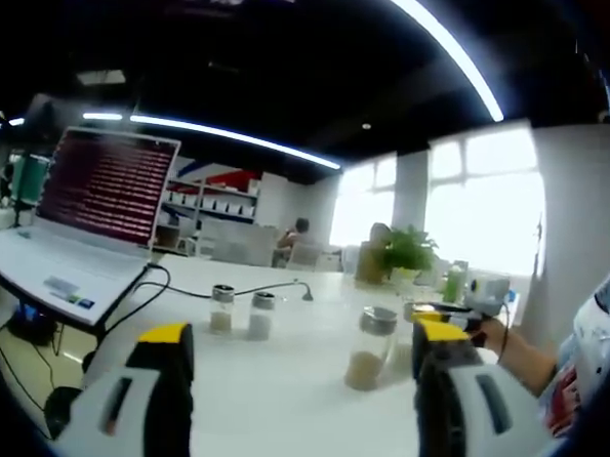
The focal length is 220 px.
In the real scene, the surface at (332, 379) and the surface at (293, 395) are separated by 77 mm, point to point.
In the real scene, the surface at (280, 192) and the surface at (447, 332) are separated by 5724 mm, point to point.
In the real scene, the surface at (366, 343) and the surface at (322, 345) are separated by 168 mm, point to point.
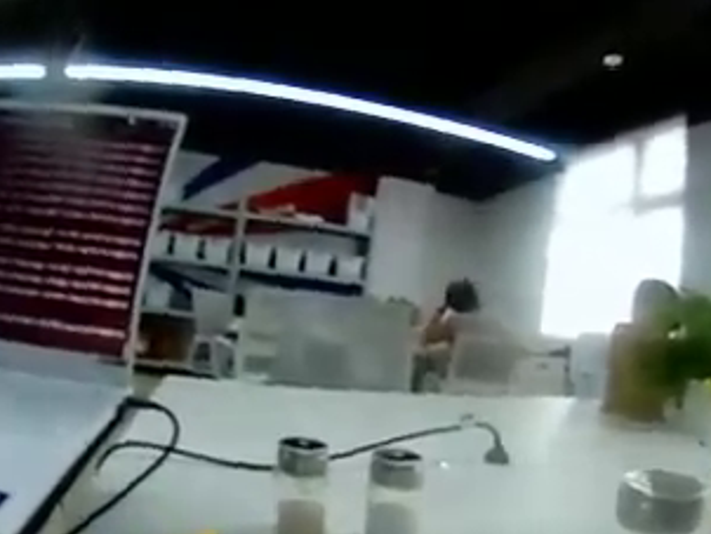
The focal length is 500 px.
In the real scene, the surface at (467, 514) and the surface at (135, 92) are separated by 5074 mm, point to point.
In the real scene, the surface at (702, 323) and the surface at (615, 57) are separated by 2210 mm, point to point.
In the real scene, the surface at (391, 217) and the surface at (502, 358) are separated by 3089 mm, point to point.
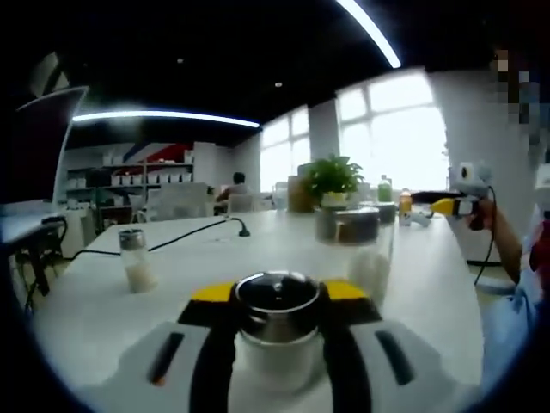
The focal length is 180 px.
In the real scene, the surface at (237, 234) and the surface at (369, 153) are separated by 2489 mm, point to point.
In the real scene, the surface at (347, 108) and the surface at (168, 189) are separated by 2876 mm, point to point.
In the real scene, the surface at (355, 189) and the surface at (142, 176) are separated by 4969 mm, point to point.
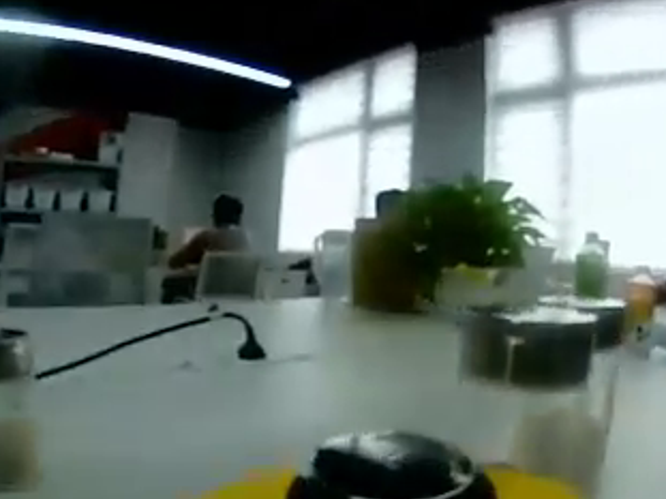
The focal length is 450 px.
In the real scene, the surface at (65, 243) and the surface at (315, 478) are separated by 1541 mm, point to point.
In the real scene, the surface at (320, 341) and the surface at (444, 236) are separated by 474 mm, point to point.
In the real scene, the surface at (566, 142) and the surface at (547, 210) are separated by 457 mm, point to point.
